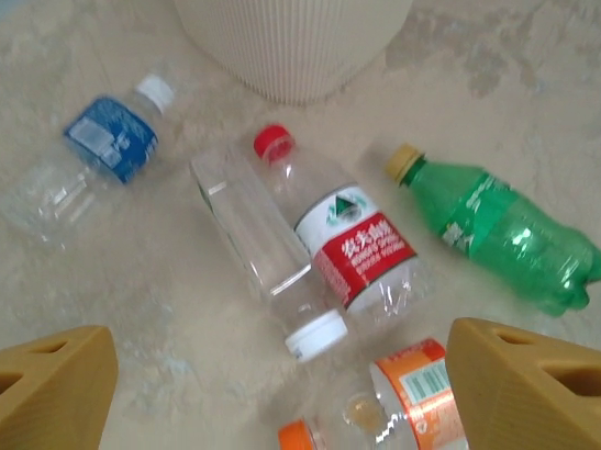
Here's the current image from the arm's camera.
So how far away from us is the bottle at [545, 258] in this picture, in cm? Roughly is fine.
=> 28 cm.
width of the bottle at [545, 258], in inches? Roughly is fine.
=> 2 in.
